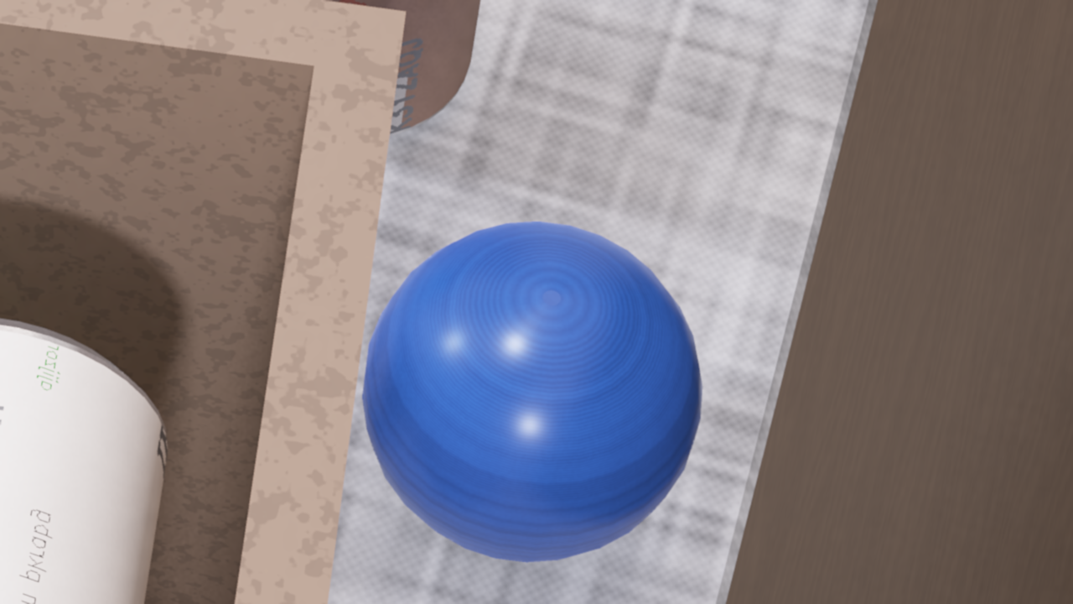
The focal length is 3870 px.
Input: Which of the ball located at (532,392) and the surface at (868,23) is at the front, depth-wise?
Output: The ball located at (532,392).
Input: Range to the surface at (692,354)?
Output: 75.1 cm.
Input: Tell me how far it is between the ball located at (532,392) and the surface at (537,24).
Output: 14.8 cm.
